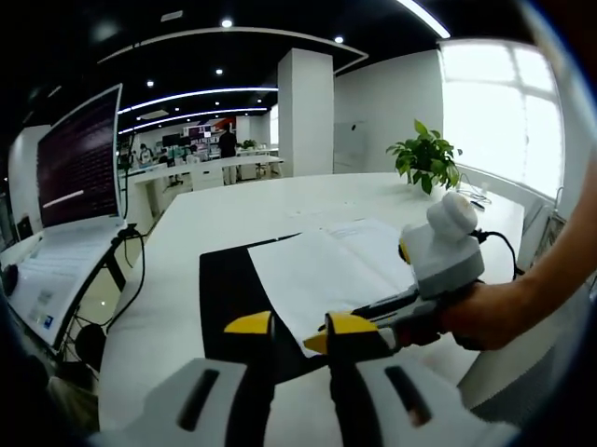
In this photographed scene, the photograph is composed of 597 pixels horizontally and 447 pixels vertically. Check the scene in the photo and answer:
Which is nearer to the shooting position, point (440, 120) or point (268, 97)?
point (440, 120)

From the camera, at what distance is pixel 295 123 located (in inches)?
104.22

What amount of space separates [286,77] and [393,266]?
3252mm

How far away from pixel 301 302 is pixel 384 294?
13.1cm

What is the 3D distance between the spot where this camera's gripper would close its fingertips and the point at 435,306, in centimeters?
10.2

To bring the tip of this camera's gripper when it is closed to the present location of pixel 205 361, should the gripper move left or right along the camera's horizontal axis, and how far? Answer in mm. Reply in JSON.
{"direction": "left", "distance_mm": 41}

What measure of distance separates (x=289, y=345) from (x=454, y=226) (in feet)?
0.723

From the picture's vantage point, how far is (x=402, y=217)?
585 mm

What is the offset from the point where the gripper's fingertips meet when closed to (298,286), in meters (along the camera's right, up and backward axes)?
(-0.006, -0.045, -0.196)

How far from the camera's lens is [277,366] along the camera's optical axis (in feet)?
0.596

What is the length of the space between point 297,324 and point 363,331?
0.598 feet

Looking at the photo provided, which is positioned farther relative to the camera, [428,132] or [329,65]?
[329,65]

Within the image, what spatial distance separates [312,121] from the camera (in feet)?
8.996

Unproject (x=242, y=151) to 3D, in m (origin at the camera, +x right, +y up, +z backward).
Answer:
(-1.514, 1.899, -4.762)

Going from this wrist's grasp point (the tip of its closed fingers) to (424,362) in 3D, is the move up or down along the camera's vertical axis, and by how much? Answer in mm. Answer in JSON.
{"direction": "down", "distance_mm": 115}

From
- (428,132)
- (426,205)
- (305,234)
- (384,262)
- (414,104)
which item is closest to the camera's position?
(384,262)

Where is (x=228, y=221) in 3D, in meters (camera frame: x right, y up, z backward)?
(-0.223, 0.007, -0.574)

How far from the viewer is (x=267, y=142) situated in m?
6.193

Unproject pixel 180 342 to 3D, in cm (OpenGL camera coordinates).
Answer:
(-16.4, -16.2, -19.4)

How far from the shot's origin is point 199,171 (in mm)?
2065

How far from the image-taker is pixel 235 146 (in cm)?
419.3

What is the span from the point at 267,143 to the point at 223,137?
7.925 ft

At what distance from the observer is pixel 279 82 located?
9.059ft

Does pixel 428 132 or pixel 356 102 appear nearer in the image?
pixel 428 132

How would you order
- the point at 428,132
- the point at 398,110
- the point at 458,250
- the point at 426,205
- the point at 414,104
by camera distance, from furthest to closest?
1. the point at 398,110
2. the point at 414,104
3. the point at 428,132
4. the point at 426,205
5. the point at 458,250

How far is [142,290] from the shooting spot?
0.273 m

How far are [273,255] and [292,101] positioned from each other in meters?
2.815
